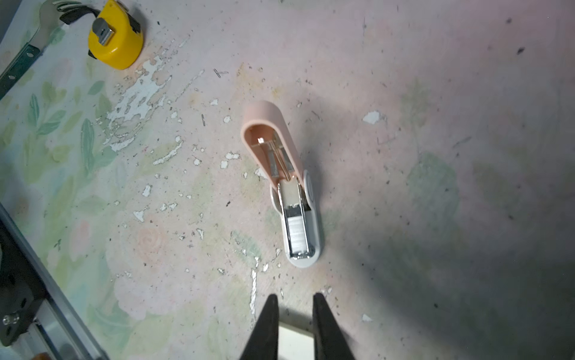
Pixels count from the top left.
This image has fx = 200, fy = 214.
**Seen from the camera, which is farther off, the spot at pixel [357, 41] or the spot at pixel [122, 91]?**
the spot at pixel [122, 91]

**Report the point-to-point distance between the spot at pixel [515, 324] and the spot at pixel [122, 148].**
around 14.1 inches

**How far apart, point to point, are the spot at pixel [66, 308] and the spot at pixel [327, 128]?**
around 12.8 inches

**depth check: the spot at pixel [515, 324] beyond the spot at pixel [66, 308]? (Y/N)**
N

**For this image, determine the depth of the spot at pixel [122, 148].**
around 8.8 inches

